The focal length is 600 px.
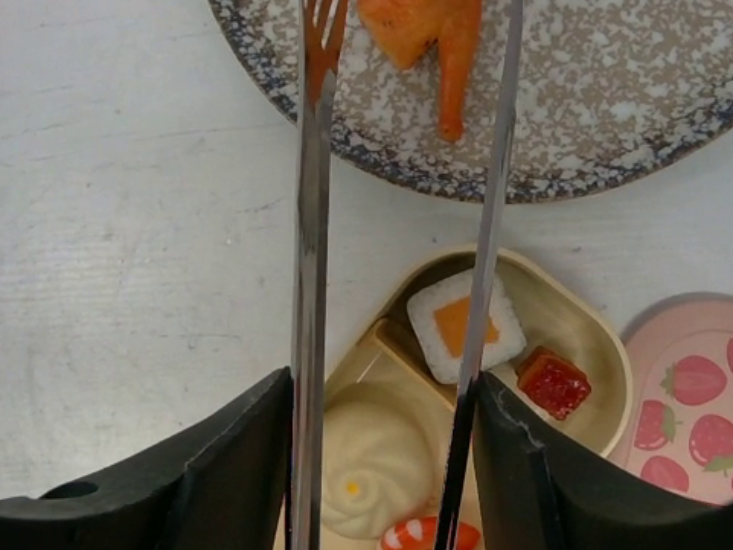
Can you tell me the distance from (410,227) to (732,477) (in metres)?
0.173

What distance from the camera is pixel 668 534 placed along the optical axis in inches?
1.60

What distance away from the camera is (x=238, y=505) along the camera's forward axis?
0.318 ft

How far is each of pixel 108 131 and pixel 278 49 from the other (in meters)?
0.095

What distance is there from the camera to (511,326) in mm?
234

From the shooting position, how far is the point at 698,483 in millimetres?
235

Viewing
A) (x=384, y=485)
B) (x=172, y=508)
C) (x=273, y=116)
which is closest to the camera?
(x=172, y=508)

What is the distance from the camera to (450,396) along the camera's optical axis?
233mm

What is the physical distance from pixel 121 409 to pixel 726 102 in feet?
0.986

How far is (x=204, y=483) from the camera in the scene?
3.23 inches

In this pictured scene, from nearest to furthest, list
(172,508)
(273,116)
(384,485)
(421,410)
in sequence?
(172,508), (384,485), (421,410), (273,116)

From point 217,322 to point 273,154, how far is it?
3.25 inches

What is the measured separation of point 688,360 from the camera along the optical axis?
0.237m

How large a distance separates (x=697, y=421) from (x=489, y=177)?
5.27 inches

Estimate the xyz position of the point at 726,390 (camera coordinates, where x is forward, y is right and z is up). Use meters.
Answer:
(0.234, 0.150, -0.048)

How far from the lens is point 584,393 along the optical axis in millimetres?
217

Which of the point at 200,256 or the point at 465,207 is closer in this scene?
the point at 465,207

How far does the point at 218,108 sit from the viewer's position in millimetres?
285

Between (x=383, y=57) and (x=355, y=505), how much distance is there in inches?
7.39

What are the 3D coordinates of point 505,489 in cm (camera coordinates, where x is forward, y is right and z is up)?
(9.7, 2.3, -3.6)

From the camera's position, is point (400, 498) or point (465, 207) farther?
point (465, 207)

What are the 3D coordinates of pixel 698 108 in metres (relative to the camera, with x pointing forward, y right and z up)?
(0.230, 0.131, 0.065)

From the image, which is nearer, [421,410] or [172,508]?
[172,508]
